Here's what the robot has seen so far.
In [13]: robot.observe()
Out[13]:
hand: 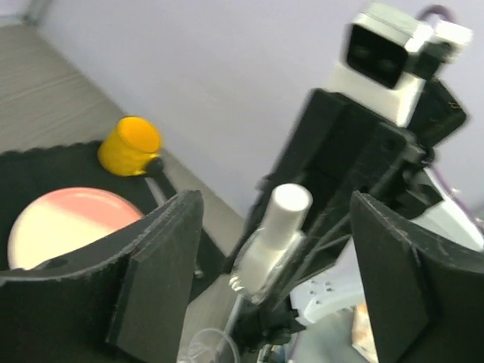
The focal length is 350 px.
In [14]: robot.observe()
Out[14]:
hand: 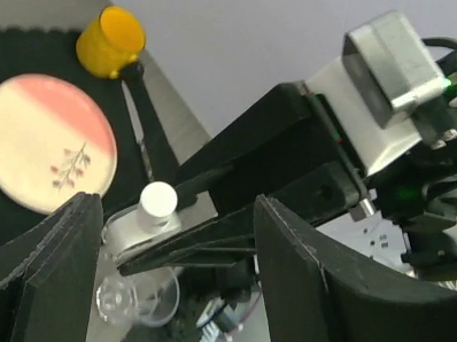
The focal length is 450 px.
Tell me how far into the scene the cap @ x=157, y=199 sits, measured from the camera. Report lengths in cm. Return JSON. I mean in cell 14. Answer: {"answer_cm": 20}
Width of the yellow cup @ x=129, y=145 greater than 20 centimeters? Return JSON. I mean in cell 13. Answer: {"answer": false}
